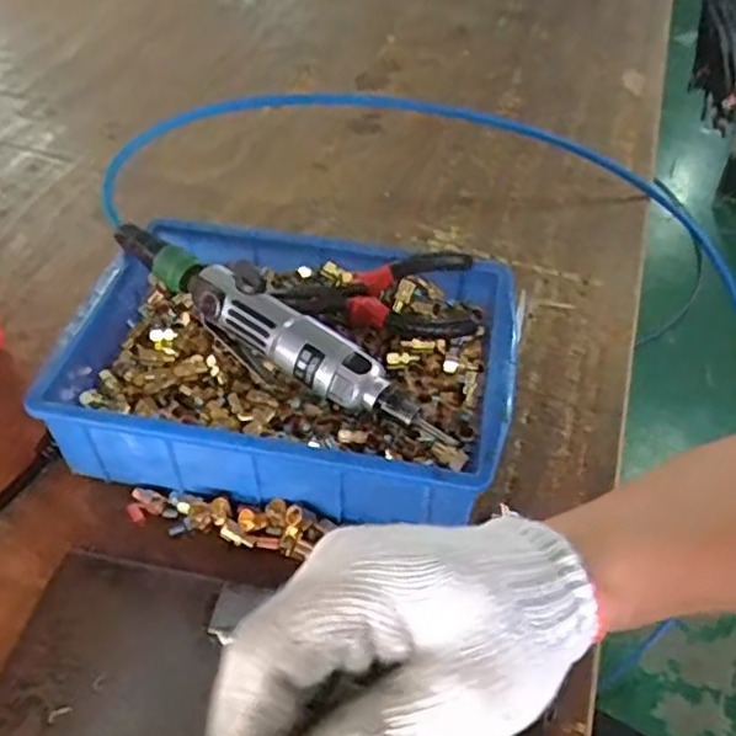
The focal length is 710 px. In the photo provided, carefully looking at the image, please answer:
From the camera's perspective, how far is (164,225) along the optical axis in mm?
561

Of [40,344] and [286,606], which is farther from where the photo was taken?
[40,344]

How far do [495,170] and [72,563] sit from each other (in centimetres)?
57.8

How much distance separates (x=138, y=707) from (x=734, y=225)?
1.96 meters

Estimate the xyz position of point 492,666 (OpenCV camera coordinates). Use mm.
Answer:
(39, 92, 219)

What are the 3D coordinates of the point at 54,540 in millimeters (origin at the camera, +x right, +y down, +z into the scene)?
(-205, 113, 462)

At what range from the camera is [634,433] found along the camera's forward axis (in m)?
1.46

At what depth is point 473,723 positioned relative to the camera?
21.6 cm

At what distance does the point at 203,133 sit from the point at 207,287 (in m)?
0.42

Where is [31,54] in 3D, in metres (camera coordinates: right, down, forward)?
(-0.454, -0.422, 0.954)

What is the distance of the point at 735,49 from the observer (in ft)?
4.71

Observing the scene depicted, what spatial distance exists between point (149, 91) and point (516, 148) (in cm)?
45.2

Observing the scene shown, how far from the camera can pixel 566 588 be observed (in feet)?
0.82

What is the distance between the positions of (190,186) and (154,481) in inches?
14.85

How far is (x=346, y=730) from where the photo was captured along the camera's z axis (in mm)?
213

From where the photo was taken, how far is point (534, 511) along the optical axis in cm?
48.9

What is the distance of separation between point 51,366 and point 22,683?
0.19m

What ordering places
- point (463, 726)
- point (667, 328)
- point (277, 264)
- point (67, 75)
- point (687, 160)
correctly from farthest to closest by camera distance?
point (687, 160), point (667, 328), point (67, 75), point (277, 264), point (463, 726)

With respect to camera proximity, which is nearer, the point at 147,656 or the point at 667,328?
the point at 147,656

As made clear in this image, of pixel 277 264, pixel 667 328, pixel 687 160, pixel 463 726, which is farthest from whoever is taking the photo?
pixel 687 160

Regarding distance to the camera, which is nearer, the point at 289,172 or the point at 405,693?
the point at 405,693

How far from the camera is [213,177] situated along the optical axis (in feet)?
2.47

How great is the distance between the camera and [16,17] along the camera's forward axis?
39.64 inches
